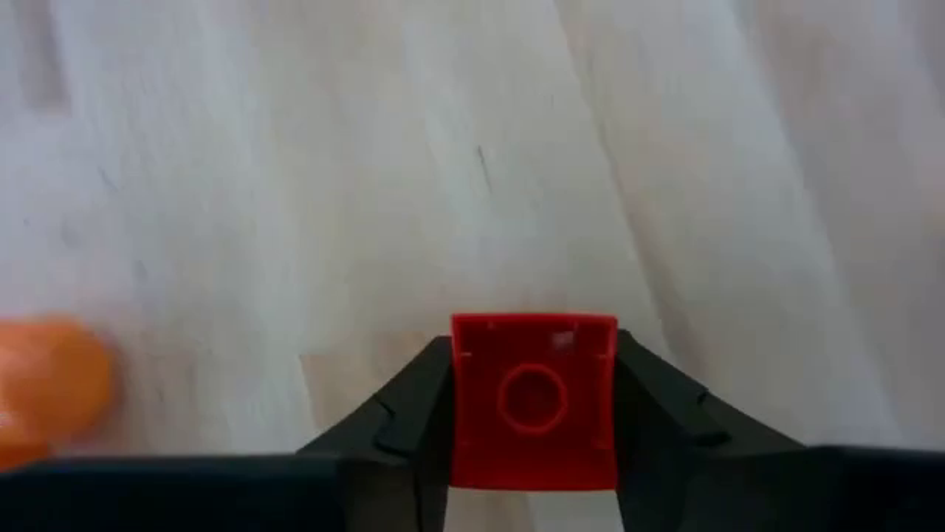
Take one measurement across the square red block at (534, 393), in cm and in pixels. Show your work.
Real span ≈ 3.3 cm
Edge pixels: (534, 314), (534, 489)
Apparent span = 489 − 314 = 175 px
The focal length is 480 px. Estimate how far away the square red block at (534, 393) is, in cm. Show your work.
Depth = focal length × real span ÷ apparent span = 480 × 3.3 ÷ 175 = 9.1 cm
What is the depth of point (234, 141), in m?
0.123
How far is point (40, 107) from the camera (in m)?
0.124
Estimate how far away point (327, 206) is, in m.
0.120
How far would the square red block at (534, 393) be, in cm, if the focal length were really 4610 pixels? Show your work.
Depth = focal length × real span ÷ apparent span = 4610 × 3.3 ÷ 175 = 86.9 cm
